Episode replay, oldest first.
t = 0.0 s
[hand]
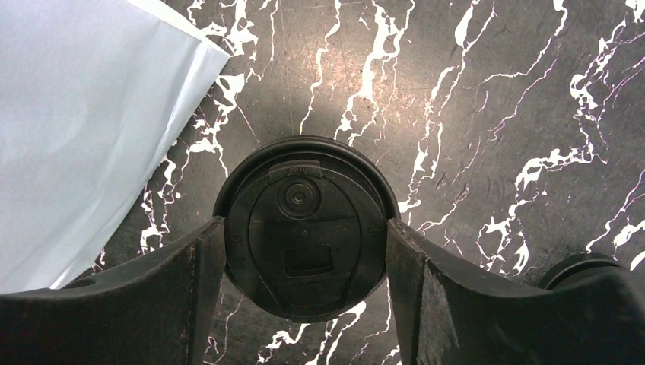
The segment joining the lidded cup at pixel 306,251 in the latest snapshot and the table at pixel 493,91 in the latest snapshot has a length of 19.9 cm.
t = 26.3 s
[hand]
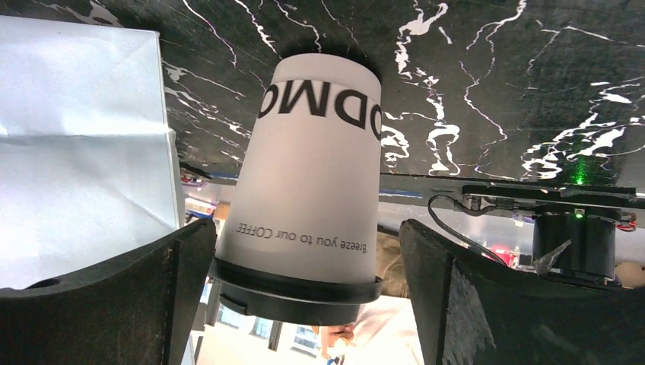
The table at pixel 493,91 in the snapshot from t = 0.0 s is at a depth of 24.8 cm.
